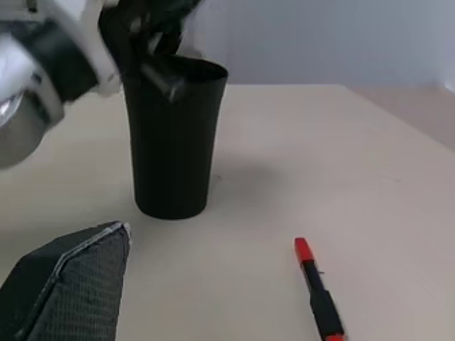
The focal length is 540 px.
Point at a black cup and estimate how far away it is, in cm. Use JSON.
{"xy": [179, 182], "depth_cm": 41.6}
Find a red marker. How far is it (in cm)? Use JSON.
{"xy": [322, 307], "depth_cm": 34.1}
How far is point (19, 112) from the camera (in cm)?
28.6
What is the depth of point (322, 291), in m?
0.356
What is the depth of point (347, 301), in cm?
36.6
